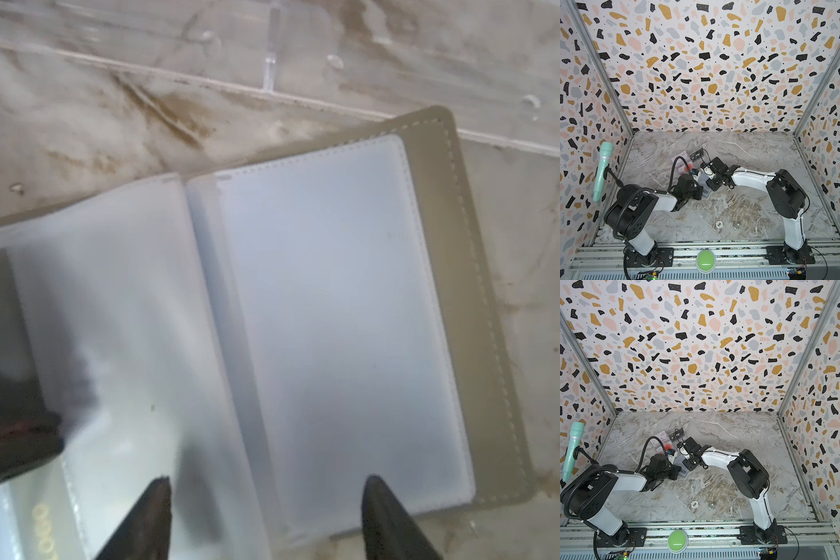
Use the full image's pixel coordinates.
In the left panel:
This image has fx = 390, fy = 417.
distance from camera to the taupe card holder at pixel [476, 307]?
4.6 inches

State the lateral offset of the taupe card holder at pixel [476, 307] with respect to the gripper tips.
right by 2.4 inches

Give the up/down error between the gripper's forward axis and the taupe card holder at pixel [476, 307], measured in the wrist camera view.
up by 1.1 inches

